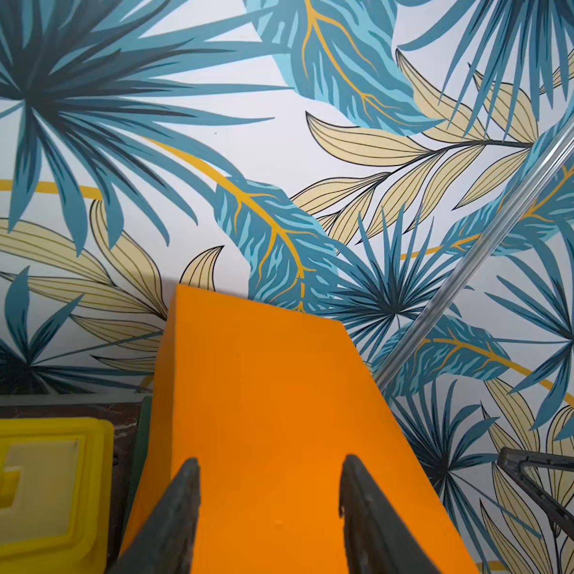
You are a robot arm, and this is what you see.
How far am I from the orange box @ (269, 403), measured at the fingertips, in meters? Roughly is fine. Use a full sentence.
The straight-line distance between the gripper tips and the orange box is 0.21 metres.
